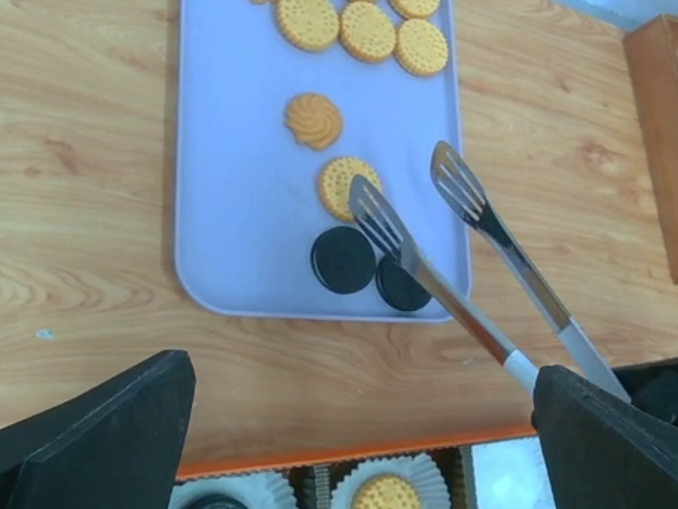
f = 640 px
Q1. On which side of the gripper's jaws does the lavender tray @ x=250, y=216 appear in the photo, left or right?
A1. left

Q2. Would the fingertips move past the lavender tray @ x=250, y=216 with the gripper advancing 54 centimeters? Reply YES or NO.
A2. YES

